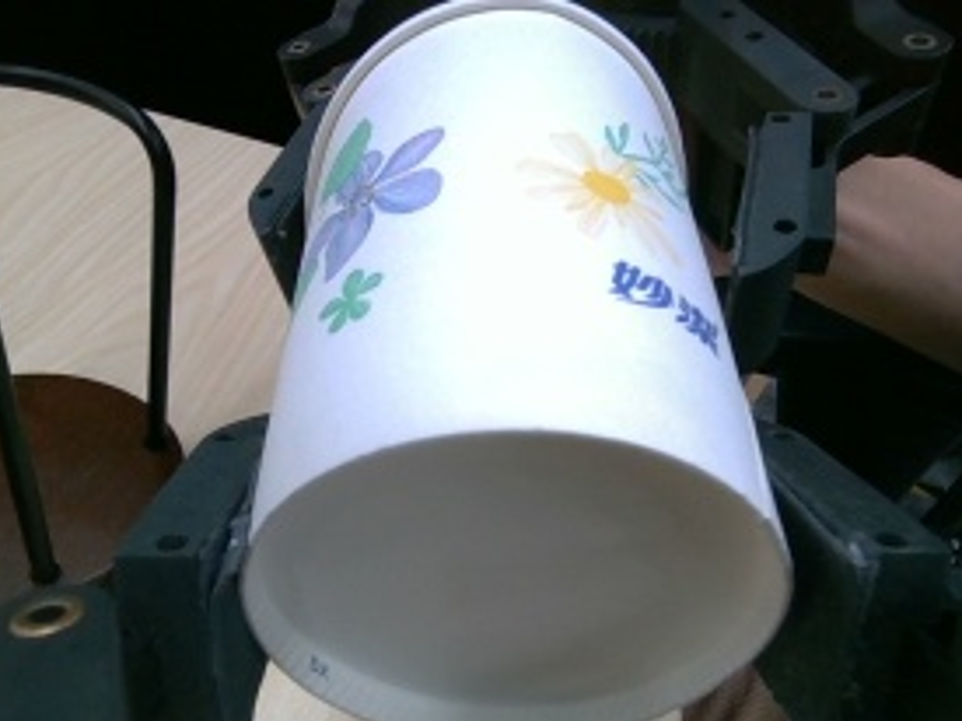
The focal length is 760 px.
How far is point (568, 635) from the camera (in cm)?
7.6
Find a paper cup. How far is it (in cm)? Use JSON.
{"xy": [519, 568], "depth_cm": 6.9}
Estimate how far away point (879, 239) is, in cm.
29.6
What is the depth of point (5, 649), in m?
0.061
